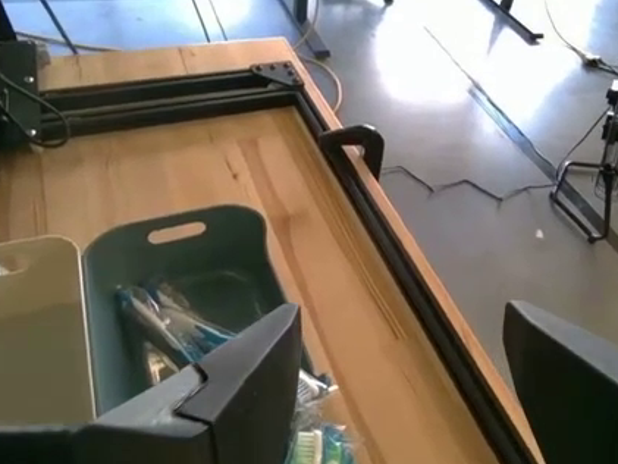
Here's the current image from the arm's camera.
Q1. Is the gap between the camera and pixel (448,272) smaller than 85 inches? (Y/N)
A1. Y

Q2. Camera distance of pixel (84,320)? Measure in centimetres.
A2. 33.9 centimetres from the camera.

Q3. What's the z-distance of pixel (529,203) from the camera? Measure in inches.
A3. That's 69.6 inches.

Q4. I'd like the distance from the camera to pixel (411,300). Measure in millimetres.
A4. Around 451 millimetres.

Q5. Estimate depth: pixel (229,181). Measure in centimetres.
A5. Around 55.6 centimetres.

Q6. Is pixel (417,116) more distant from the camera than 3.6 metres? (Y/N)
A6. N

